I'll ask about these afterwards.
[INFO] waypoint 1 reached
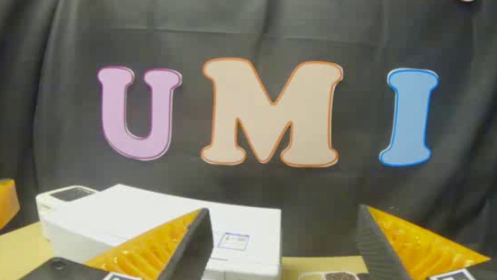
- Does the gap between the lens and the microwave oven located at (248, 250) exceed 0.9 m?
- no
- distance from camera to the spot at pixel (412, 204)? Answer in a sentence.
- I'd estimate 0.713 m.
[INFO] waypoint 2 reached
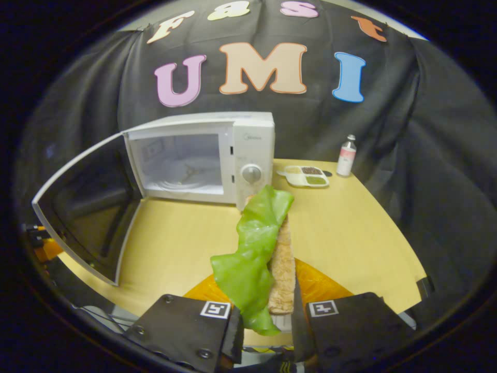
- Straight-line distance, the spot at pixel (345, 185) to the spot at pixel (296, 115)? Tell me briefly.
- Straight line: 0.376 m.
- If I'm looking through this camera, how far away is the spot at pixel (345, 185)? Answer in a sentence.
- Its depth is about 0.538 m.
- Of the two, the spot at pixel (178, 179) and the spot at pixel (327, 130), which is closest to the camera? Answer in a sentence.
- The spot at pixel (178, 179) is closest.
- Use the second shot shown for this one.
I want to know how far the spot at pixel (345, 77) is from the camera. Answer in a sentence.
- The camera is 0.462 m from the spot at pixel (345, 77).
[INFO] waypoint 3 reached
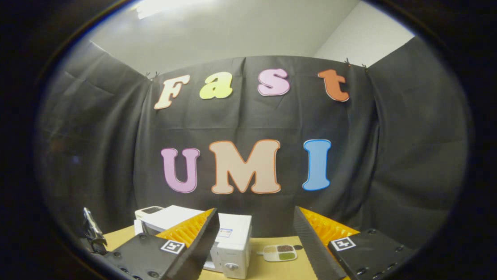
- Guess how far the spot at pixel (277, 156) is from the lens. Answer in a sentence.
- I'd estimate 0.698 m.
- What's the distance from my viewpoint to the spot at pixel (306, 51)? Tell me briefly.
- About 1.927 m from the camera.
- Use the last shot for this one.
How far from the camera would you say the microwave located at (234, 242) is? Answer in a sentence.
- It's 0.312 m away.
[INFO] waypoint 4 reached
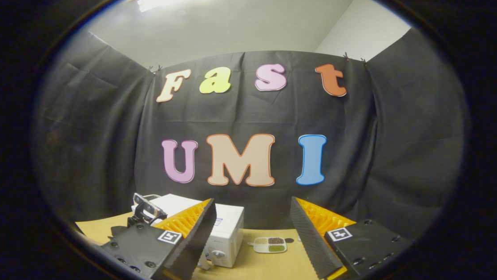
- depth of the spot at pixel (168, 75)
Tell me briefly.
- 0.970 m or so.
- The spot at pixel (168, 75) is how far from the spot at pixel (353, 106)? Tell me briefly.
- Close to 1.400 m.
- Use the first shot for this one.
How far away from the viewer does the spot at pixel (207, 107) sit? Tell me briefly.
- Depth: 0.758 m.
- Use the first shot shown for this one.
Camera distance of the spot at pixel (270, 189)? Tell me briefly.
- Approximately 0.757 m.
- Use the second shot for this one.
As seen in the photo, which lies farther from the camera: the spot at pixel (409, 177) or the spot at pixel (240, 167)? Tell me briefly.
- Looks like the spot at pixel (409, 177).
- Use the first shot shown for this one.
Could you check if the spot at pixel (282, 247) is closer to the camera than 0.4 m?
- no
